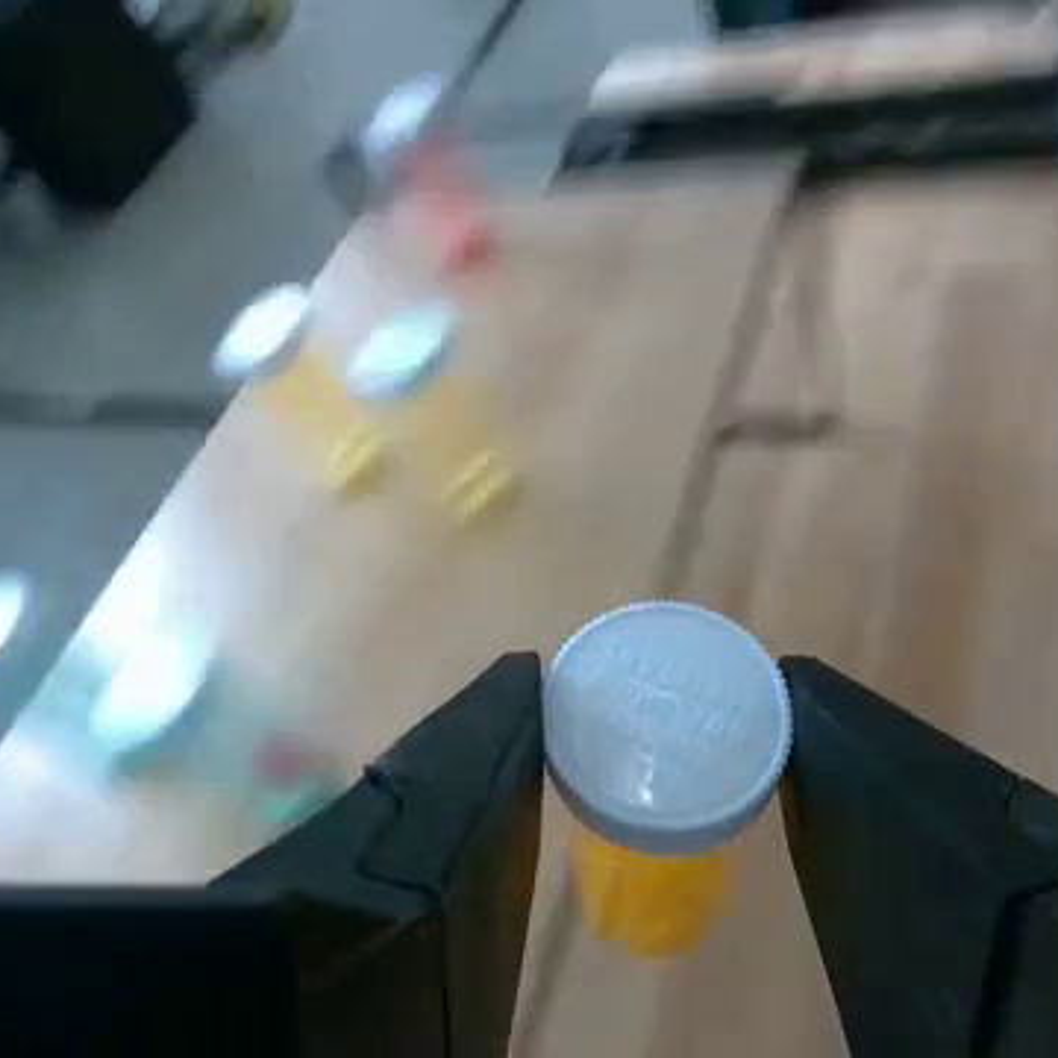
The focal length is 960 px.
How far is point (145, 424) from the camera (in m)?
2.14
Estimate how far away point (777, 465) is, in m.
0.46
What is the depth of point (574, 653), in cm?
9.6
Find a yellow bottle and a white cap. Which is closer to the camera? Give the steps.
Yellow bottle: pixel (271, 357), depth ≈ 27.7 cm
White cap: pixel (662, 689), depth ≈ 9.3 cm
Depths: 9.3 < 27.7
Answer: white cap
